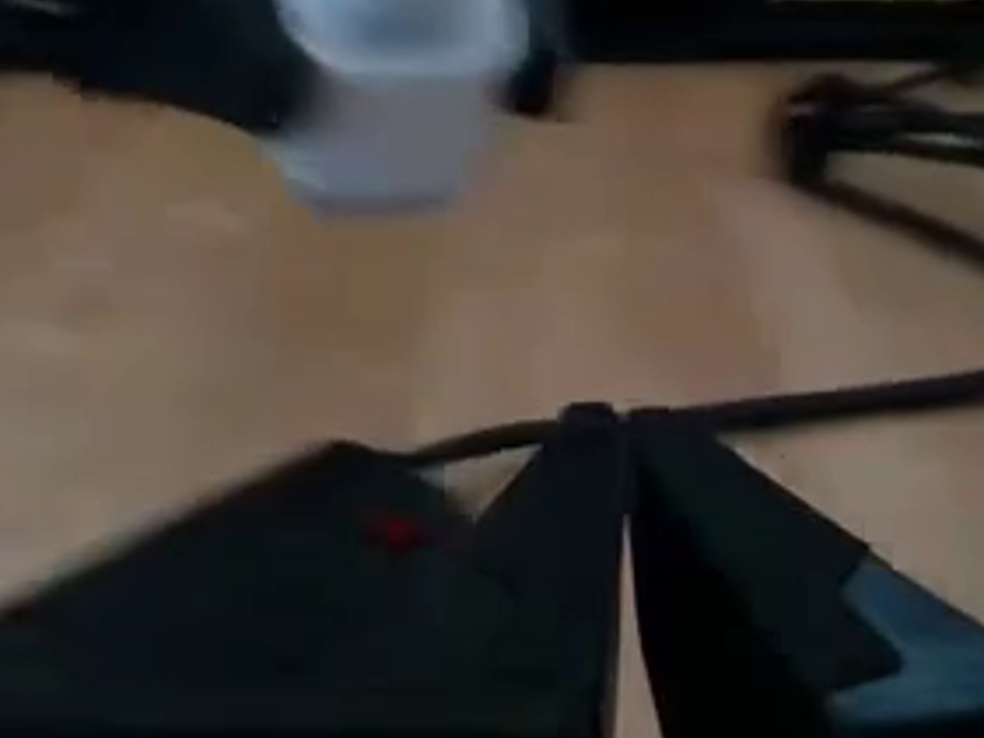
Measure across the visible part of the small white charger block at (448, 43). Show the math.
True size ≈ 4.1 cm
Opposite edges: (306, 49), (526, 41)
Size in the image = √((526 − 306)² + (49 − 41)²) = 220 px
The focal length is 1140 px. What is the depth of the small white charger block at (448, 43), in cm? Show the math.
Distance = focal length × true size / size in the image = 1140 × 4.1 / 220 = 21.2 cm
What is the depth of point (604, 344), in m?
0.453
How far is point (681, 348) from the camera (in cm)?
45.3
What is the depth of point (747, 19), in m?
0.782
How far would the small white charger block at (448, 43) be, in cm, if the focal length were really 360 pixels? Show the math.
Distance = focal length × true size / size in the image = 360 × 4.1 / 220 = 6.7 cm
